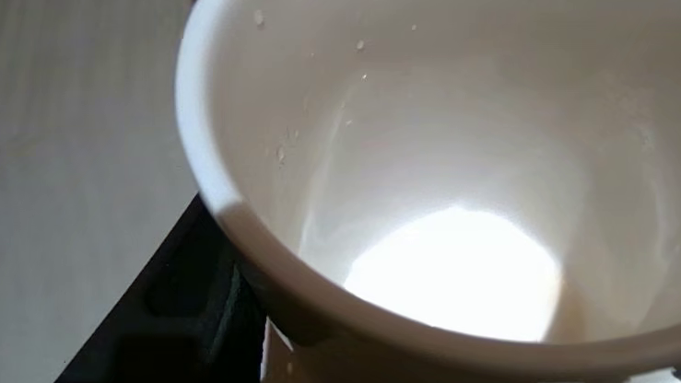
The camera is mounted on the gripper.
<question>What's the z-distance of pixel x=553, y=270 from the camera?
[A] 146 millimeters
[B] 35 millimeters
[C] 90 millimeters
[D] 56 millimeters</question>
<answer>[A] 146 millimeters</answer>
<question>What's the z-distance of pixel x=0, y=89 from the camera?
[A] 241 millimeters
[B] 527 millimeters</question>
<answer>[A] 241 millimeters</answer>
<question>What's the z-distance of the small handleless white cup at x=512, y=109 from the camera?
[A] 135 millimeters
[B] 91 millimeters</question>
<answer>[A] 135 millimeters</answer>
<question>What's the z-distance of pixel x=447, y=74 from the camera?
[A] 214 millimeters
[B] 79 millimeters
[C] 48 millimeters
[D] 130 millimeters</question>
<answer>[D] 130 millimeters</answer>
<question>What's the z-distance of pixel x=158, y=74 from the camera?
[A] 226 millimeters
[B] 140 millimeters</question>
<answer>[A] 226 millimeters</answer>
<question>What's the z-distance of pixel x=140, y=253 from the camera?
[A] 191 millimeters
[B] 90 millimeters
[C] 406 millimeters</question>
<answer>[A] 191 millimeters</answer>
